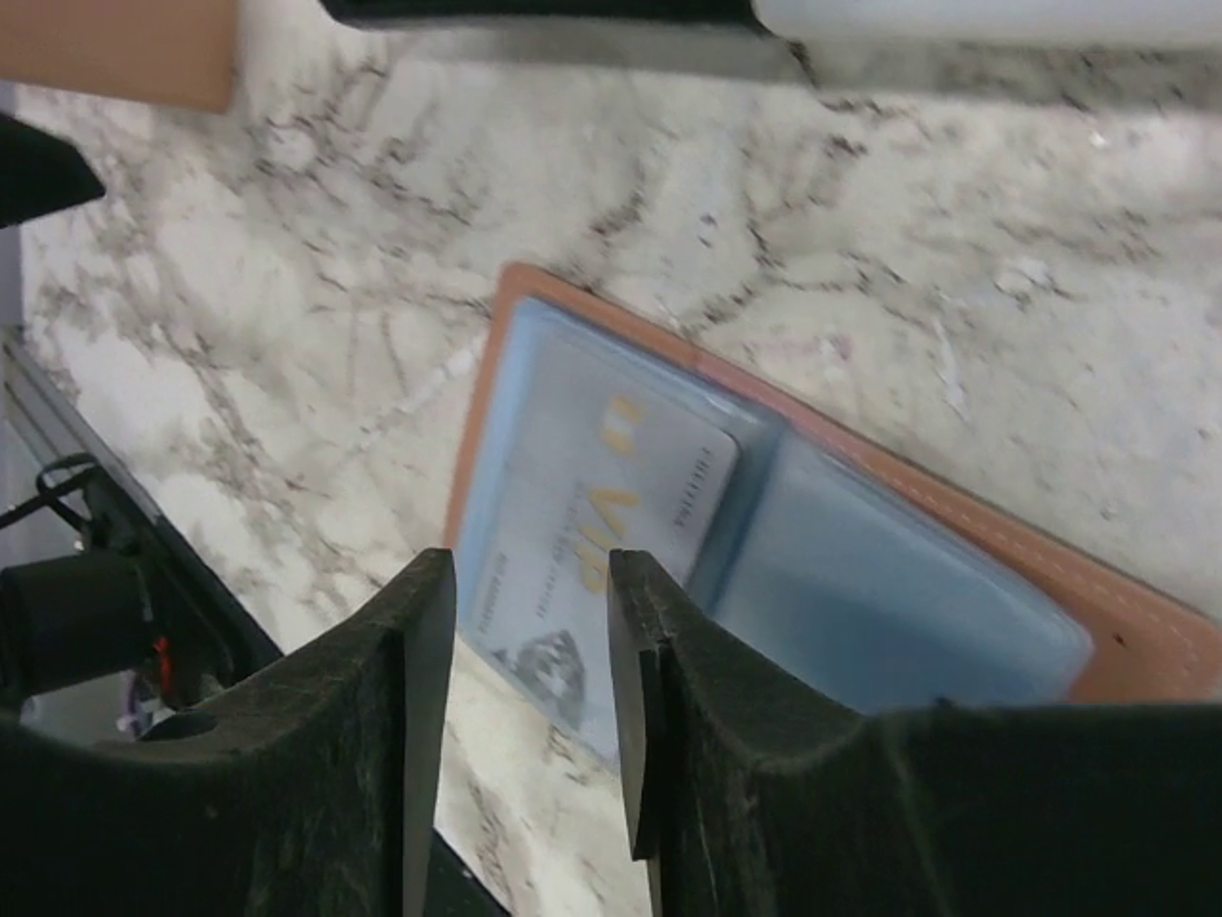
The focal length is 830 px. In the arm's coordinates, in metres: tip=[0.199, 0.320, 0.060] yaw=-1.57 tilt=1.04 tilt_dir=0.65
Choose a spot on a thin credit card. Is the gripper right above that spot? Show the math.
Thin credit card: pixel (617, 469)
Where the gripper would land: (659, 536)
Gap right in the image: about -0.011 m
Gap up in the image: about 0.013 m
Image right, in the arm's axes = (cos(yaw), sin(yaw)) = (cos(-1.57), sin(-1.57)) = (0.001, -1.000)
Image up, in the arm's axes = (-sin(yaw), cos(yaw)) = (1.000, 0.001)
Move = gap right * image right + gap up * image up = -0.011 * (0.001, -1.000) + 0.013 * (1.000, 0.001) = (0.013, 0.011) m
Target = tip + move = (0.199, 0.320) + (0.013, 0.011) = (0.212, 0.331) m
Distance to move = sqrt(0.013^2 + 0.011^2) = 0.017 m
Lined up (within 0.02 m)? 0.017 < 0.02, so yes
